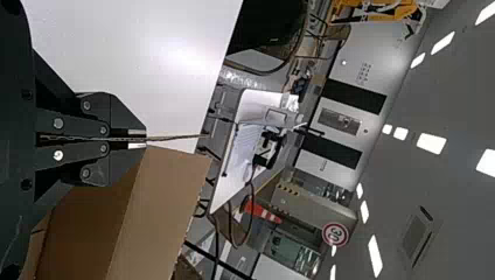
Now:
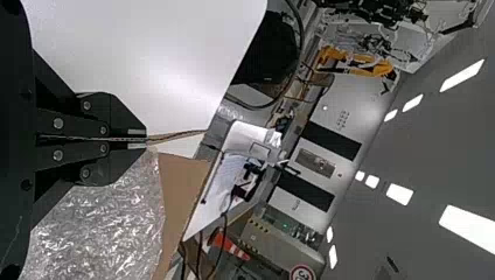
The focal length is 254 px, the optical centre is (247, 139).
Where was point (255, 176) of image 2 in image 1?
[274, 143]
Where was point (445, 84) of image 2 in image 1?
[481, 15]
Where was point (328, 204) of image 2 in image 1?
[356, 161]
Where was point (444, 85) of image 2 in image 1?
[480, 17]
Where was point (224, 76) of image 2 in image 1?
[221, 43]
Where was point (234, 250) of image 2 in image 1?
[265, 215]
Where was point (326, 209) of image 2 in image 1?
[354, 166]
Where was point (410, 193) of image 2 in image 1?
[443, 141]
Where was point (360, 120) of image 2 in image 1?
[383, 71]
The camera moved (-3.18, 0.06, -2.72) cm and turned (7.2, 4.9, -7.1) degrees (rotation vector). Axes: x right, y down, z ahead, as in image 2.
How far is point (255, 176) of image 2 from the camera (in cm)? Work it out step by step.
Same point in image 1: (274, 143)
Lens distortion: small
With the camera's turn undone = (274, 143) rotated by (-7.2, -4.9, 7.1) degrees = (250, 177)
Parallax in x = 250 - 255 = -5 px, too small to triangulate
Depth by eye ~ 142.2 cm
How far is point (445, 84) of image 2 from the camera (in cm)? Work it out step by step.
Same point in image 1: (481, 15)
Lens distortion: small
With the camera's turn undone = (481, 15) rotated by (-7.2, -4.9, 7.1) degrees = (445, 84)
Parallax in x = 445 - 445 = 0 px, too small to triangulate
Depth by eye ~ 499.3 cm
